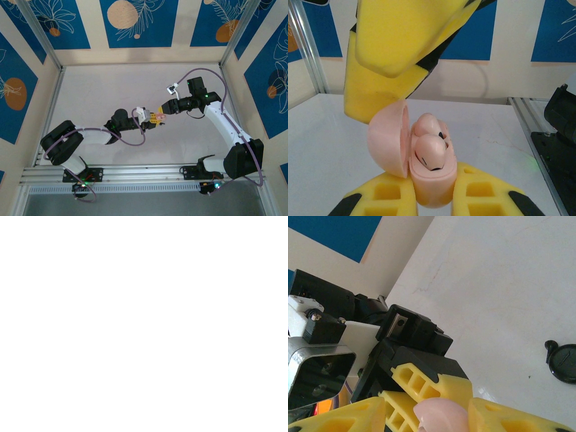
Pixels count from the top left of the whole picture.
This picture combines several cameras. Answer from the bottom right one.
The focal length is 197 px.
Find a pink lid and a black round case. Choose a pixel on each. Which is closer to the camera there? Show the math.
Pink lid: pixel (449, 423), depth ≈ 9.1 cm
Black round case: pixel (570, 363), depth ≈ 23.2 cm
Depths: 9.1 < 23.2
Closer: pink lid
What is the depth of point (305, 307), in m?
0.130
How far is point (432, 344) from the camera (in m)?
0.180
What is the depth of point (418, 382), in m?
0.134
